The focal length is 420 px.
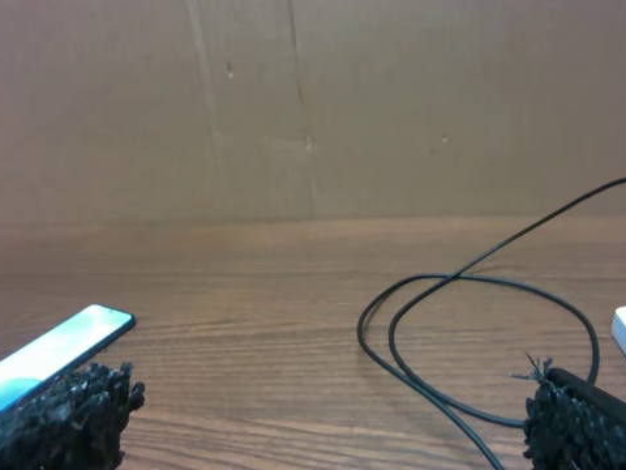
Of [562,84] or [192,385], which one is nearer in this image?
[192,385]

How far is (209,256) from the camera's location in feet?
1.886

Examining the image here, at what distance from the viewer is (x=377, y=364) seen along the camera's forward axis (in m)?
0.351

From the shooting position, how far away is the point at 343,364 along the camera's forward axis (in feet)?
1.169

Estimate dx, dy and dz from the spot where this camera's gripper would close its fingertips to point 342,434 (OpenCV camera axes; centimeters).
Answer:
(1.6, 10.5, 20.1)

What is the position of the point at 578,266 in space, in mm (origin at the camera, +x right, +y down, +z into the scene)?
(294, 35, 451)

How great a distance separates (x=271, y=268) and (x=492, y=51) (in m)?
0.383

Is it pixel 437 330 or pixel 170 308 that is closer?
pixel 437 330

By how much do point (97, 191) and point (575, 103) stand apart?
72.8 centimetres

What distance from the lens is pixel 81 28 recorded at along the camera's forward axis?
1.995 ft

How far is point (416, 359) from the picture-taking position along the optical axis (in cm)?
35.2

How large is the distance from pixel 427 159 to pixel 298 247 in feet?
0.712

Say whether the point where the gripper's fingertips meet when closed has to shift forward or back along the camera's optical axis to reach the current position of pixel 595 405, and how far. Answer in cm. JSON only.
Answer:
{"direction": "back", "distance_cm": 2.3}

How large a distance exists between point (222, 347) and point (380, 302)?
161 mm

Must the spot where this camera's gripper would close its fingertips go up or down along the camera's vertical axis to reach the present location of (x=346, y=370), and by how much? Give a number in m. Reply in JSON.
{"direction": "down", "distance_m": 0.077}

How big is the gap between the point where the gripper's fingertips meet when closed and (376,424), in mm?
231

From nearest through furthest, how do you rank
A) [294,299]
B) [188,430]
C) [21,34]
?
[188,430] → [294,299] → [21,34]

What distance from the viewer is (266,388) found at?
1.131ft

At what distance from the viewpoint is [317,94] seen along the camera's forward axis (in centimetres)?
57.8

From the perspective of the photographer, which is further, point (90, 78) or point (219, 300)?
point (90, 78)

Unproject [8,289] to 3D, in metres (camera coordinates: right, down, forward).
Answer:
(-0.393, 0.070, 0.563)

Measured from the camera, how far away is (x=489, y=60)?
51.6cm

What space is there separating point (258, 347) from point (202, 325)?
0.247ft

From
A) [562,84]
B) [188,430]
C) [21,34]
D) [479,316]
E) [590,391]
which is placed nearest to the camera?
[590,391]

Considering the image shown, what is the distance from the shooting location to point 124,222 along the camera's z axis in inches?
28.97

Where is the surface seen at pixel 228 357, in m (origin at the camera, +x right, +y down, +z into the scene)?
(-0.075, 0.110, 0.386)

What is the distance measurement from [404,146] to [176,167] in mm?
352
